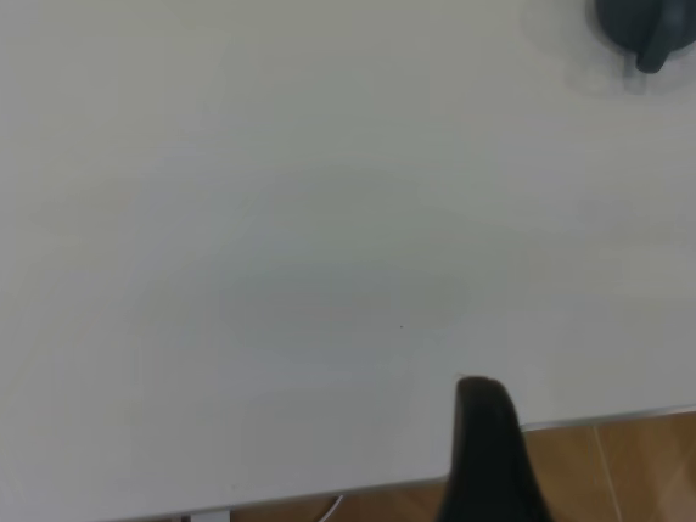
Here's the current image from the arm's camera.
Going straight from the surface at (93, 157) to the surface at (454, 153) covers 25.1 centimetres.
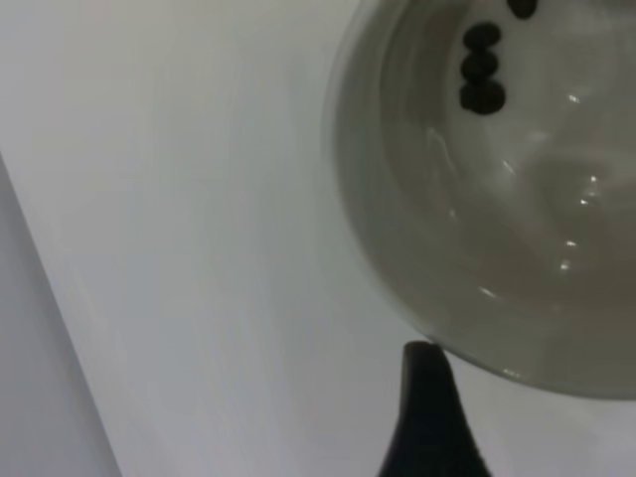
Going straight from the surface at (555, 449) to the surface at (297, 320) covers 11.0 centimetres.
